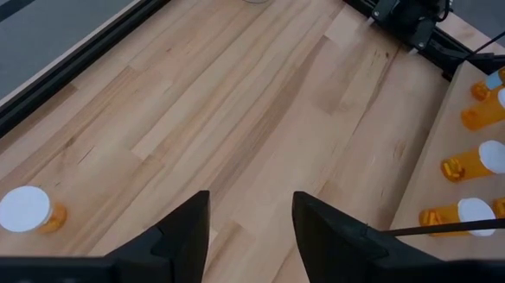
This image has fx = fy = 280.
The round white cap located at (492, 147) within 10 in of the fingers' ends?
no

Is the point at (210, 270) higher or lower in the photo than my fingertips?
lower

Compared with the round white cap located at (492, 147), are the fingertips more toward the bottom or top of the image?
bottom

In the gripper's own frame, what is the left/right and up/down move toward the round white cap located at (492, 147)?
13.5 in to the right / 2.3 in down

